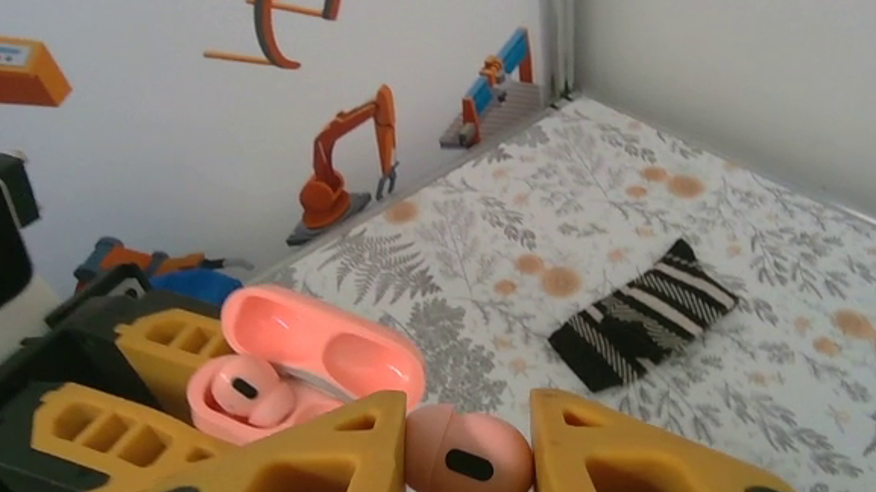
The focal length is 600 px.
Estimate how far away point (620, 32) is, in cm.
83.8
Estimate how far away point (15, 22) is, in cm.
48.4
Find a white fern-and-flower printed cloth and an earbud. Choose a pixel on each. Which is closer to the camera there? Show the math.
White fern-and-flower printed cloth: at (820, 383), depth ~ 48.3 cm
Earbud: at (249, 391), depth ~ 15.4 cm
Compare the depths: 15.4 < 48.3
Closer: earbud
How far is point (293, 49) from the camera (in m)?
0.64
